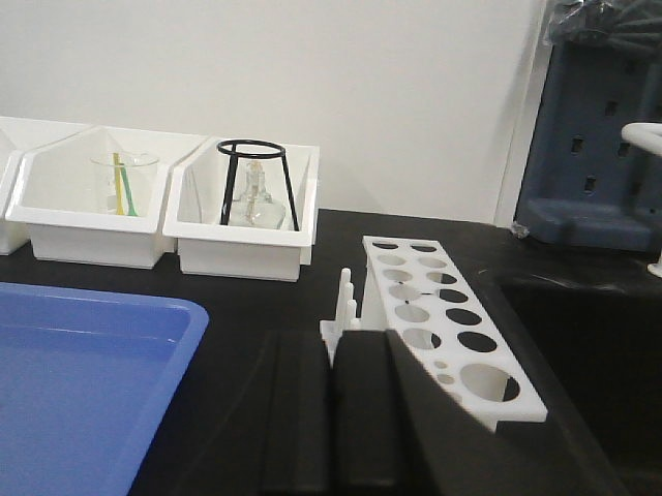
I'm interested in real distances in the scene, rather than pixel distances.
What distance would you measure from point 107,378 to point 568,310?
0.522m

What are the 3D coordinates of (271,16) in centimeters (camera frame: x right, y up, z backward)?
(-8.3, 30.7, -72.2)

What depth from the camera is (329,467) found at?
7.3 cm

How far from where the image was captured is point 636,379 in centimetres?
66.3

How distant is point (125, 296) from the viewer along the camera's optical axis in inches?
17.50

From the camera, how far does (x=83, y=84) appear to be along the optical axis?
75.9 centimetres

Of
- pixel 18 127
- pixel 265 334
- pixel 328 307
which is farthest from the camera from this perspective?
pixel 18 127

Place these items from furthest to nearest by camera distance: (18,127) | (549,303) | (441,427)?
(18,127)
(549,303)
(441,427)

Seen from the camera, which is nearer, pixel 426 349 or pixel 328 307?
pixel 426 349

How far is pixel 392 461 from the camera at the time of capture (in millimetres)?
76

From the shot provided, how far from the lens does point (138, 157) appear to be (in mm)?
721

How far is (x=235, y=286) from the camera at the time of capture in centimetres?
54.5

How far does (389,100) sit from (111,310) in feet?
1.639

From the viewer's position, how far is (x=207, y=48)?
0.738m

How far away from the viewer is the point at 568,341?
646mm

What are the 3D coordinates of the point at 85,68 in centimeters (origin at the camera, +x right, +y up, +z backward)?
(-35.7, 24.2, -75.1)

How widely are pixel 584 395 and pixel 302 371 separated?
68.4 centimetres

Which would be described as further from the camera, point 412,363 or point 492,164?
point 492,164

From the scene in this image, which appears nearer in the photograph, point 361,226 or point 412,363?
point 412,363

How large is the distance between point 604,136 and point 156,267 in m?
0.642

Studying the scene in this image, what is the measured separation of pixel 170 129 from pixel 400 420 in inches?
30.17

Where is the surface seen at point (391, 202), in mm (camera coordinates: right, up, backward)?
(97, 51, -817)

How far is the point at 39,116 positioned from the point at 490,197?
0.703 m
